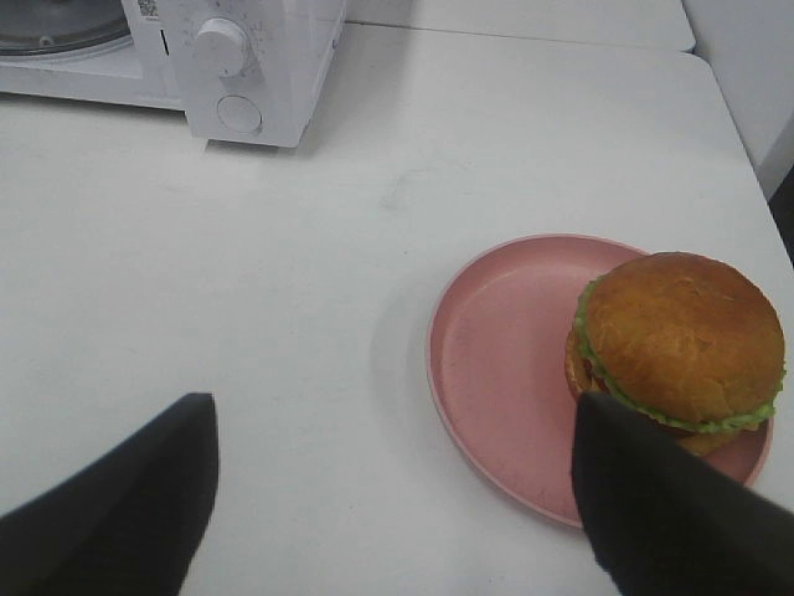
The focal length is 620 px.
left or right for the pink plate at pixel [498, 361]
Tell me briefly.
Right, that's it.
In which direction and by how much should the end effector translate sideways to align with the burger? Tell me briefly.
Around 0.145m right.
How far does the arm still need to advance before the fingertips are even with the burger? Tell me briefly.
Still 0.173m.
